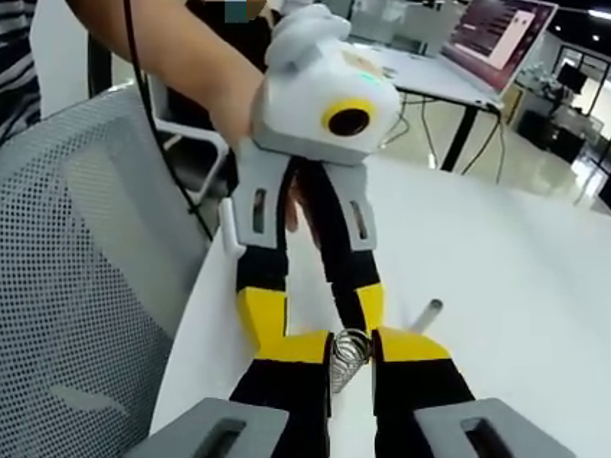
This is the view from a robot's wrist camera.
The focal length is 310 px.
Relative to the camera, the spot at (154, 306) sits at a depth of 9.2 inches.
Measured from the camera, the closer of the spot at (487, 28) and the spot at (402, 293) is the spot at (402, 293).
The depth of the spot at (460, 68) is 22.4 inches.
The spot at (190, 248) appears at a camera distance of 11.3 inches.
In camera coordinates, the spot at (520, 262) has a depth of 14.0 inches.
